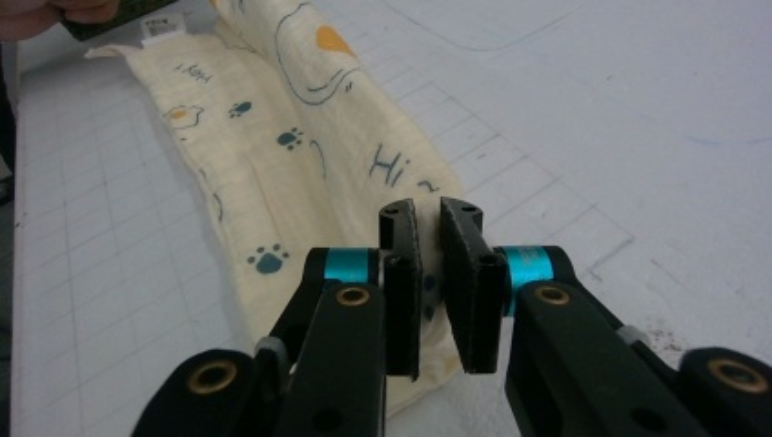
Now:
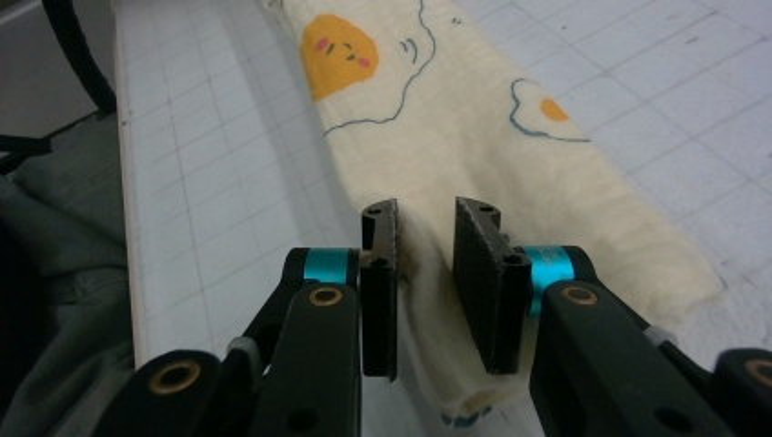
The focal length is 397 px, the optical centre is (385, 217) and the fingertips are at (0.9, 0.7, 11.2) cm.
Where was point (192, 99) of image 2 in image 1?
[86, 201]
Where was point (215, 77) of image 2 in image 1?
[111, 180]
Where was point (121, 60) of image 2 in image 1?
[20, 161]
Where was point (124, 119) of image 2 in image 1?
[19, 221]
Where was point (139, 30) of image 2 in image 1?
[41, 130]
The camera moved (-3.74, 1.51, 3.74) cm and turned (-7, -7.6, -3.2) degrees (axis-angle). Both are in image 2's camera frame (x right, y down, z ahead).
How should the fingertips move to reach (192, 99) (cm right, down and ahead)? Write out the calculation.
Same point in image 1: (86, 201)
Lens distortion: small
Corrected for the turn = (86, 201) rotated by (7, 7.6, 3.2) degrees = (160, 141)
Disparity in y = 141 - 99 = 42 px
Pixels from centre = 141 - 217 = -76 px
Depth = (focal length · move down - pixels from centre · move ahead) / disparity = (397 · 1.51 - (-76) · 3.74) / 42 = (599.47 - (-284.24)) / 42 = 883.71 / 42 = 21.0 cm
Right of the camera = (x - centre x) · depth / focal length = (192 - 385) · 21.0 / 397 = -10.2 cm
Down from the camera = (y - centre y) · depth / focal length = (99 - 217) · 21.0 / 397 = -6.2 cm
Offset = (right, down, depth) - fingertips = (-10.2, -6.2, 21.0) - (0.9, 0.7, 11.2) = (-11.1, -6.9, 9.8) cm
Would the fingertips close on that exact spot? no
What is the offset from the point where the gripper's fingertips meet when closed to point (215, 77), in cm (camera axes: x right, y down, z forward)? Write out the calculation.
Same point in image 1: (111, 180)
Lens distortion: small
Corrected for the turn = (111, 180) rotated by (7, 7.6, 3.2) degrees = (182, 122)
Disparity in y = 122 - 77 = 45 px
Pixels from centre = 122 - 217 = -95 px
Depth = (focal length · move down - pixels from centre · move ahead) / disparity = (397 · 1.51 - (-95) · 3.74) / 45 = (599.47 - (-355.3)) / 45 = 954.77 / 45 = 21.2 cm
Right of the camera = (x - centre x) · depth / focal length = (215 - 385) · 21.2 / 397 = -9.1 cm
Down from the camera = (y - centre y) · depth / focal length = (77 - 217) · 21.2 / 397 = -7.5 cm
Offset = (right, down, depth) - fingertips = (-9.1, -7.5, 21.2) - (0.9, 0.7, 11.2) = (-10.0, -8.2, 10.0) cm
Would the fingertips close on that exact spot? no
